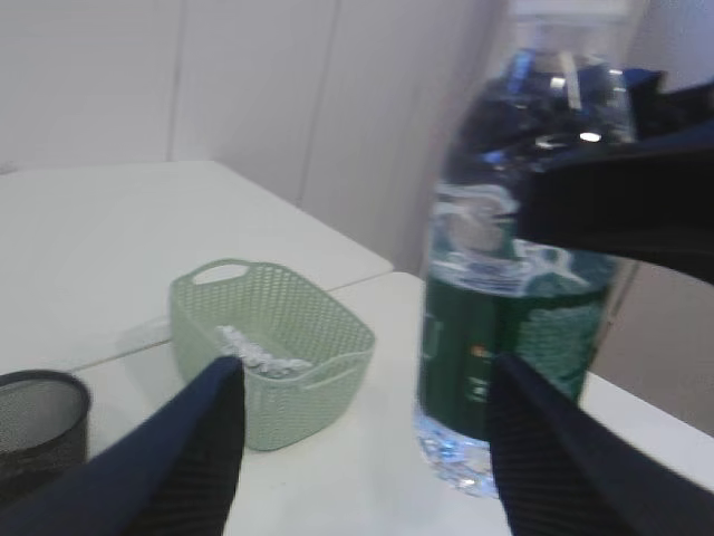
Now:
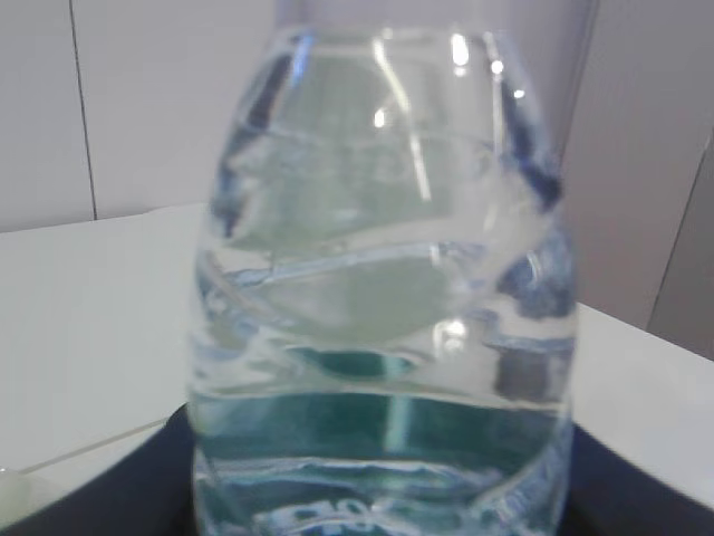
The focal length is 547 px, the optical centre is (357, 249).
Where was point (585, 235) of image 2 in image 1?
hidden
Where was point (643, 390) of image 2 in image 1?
hidden
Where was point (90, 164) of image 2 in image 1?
out of view
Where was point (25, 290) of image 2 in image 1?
out of view
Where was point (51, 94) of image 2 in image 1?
out of view
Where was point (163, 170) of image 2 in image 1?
[26, 125]
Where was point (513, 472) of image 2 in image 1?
on the gripper
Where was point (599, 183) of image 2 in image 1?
hidden
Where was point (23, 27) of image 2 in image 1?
out of view
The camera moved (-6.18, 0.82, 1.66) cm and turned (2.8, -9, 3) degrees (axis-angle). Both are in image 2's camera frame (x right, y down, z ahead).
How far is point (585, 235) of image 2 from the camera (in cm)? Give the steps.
Match in image 1: hidden, so can't triangulate
Estimated depth ≈ 170.1 cm
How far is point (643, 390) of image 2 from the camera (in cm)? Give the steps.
Match in image 1: hidden, so can't triangulate
Estimated depth ≈ 64.4 cm
